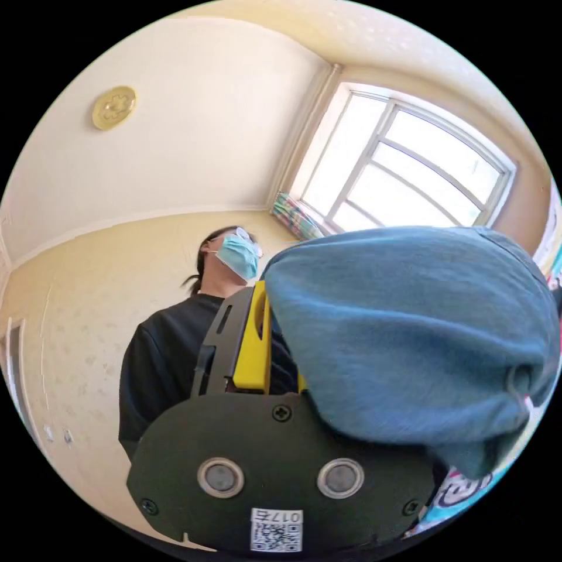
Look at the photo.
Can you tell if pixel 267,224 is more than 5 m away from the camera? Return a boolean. False
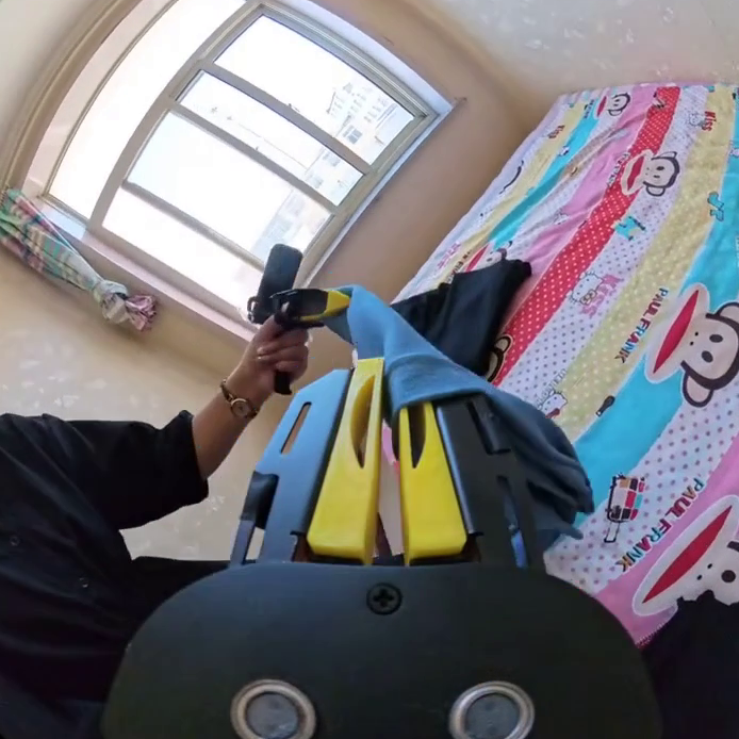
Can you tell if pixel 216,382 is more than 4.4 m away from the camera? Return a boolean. False
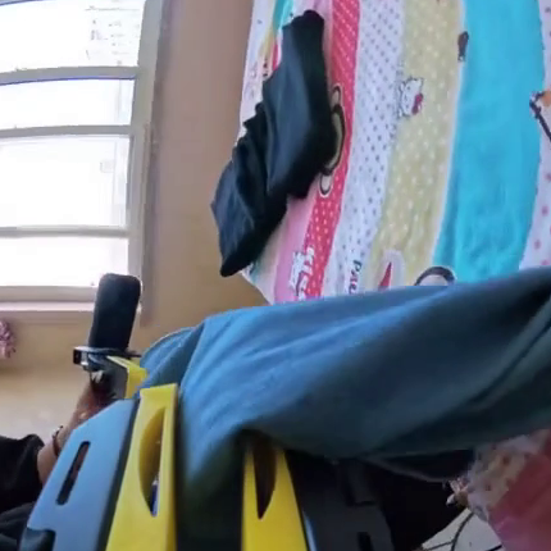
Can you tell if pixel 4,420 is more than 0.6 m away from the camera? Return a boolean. True
